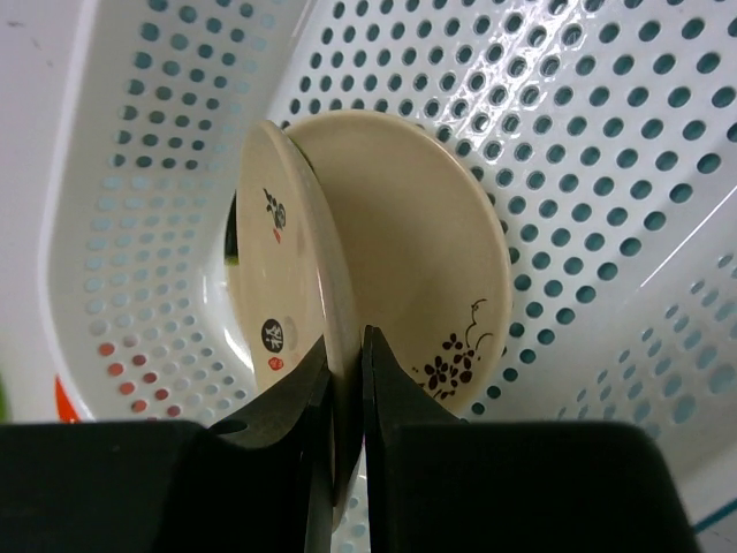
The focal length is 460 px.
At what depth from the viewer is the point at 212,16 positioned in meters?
0.190

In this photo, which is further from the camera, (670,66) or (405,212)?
(405,212)

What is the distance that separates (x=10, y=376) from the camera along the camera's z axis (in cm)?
46.5

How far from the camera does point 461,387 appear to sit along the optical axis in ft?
0.660

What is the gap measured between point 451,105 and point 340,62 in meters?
0.059

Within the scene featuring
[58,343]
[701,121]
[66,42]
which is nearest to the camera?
[701,121]

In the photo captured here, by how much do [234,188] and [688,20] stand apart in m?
0.213

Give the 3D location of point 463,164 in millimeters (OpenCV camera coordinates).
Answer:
(39, -48, 190)

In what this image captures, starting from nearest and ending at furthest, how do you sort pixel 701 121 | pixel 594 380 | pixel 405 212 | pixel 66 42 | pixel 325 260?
pixel 325 260 → pixel 701 121 → pixel 594 380 → pixel 405 212 → pixel 66 42

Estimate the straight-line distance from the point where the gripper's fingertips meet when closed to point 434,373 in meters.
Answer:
0.071

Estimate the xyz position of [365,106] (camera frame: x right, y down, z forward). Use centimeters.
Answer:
(-0.2, -8.0, 20.9)

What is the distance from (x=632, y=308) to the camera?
0.169 m

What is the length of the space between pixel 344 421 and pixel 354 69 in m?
0.163

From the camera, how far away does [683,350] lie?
0.132 meters

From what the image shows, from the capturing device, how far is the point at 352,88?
21.1 centimetres

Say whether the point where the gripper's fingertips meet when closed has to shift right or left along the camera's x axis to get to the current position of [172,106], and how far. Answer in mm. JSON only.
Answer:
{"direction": "left", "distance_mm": 85}

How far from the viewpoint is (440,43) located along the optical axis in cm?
18.8

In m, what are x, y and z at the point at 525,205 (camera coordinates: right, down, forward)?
(0.063, -0.030, 0.184)

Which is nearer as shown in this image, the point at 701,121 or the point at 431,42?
the point at 701,121

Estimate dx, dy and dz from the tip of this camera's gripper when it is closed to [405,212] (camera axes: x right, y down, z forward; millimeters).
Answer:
(21, -49, 53)

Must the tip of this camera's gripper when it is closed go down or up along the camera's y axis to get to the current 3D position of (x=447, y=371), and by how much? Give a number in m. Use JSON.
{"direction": "down", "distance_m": 0.022}

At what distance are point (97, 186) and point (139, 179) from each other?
0.019 meters

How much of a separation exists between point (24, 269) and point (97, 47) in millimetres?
324

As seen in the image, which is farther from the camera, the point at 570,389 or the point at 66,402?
the point at 66,402

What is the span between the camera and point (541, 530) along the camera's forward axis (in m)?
0.029

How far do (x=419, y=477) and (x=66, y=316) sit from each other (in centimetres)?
24.9

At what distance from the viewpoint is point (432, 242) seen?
7.85 inches
